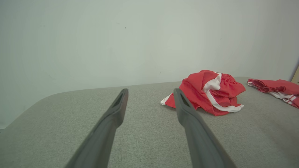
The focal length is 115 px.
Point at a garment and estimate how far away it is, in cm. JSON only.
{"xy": [207, 93], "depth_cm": 30.5}
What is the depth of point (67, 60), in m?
0.56
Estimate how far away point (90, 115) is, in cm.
30.1
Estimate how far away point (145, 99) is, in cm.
36.7
